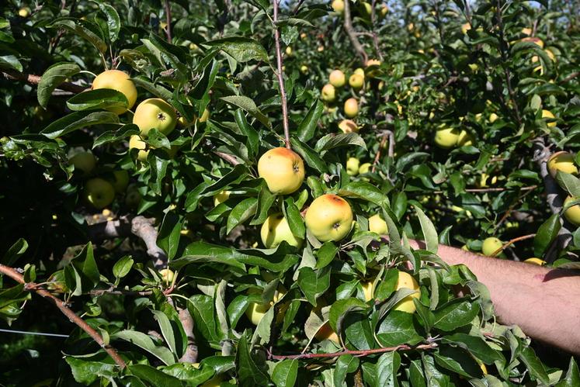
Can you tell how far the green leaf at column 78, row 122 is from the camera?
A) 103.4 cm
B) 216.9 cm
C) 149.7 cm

A)

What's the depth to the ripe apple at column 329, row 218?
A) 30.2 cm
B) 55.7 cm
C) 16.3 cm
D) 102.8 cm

D)

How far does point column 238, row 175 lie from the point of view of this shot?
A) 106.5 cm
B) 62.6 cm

A)

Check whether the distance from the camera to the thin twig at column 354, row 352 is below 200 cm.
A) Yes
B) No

A)

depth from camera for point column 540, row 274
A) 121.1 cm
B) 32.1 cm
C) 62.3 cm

A)

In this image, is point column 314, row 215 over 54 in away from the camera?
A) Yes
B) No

B)

